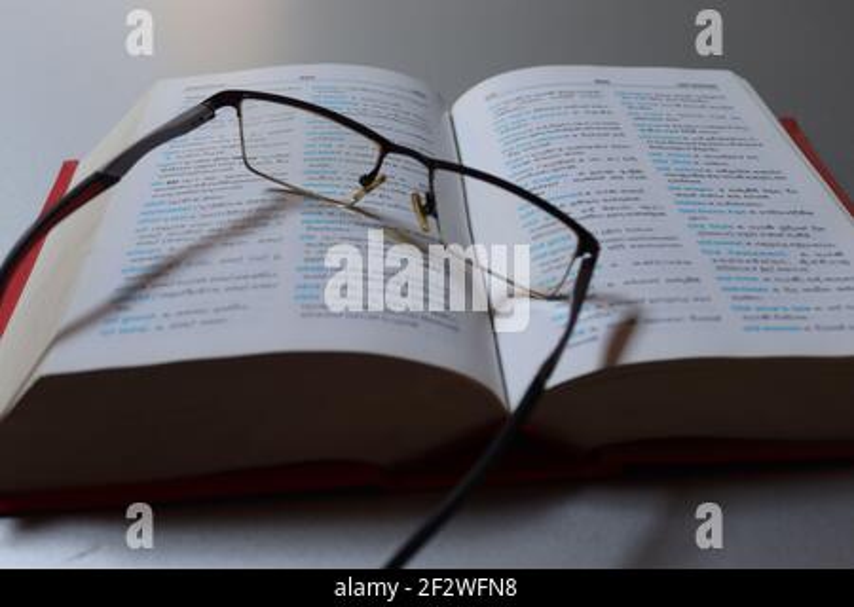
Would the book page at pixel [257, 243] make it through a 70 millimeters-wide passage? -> no
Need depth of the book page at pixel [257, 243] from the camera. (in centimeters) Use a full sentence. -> The camera sees the book page at pixel [257, 243] at a depth of 45.8 centimeters.
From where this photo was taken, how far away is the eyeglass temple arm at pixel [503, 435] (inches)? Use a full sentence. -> Looking through the camera, the eyeglass temple arm at pixel [503, 435] is about 16.0 inches away.
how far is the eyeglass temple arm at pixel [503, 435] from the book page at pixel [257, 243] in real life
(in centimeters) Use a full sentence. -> The straight-line distance between the book page at pixel [257, 243] and the eyeglass temple arm at pixel [503, 435] is 10.9 centimeters.
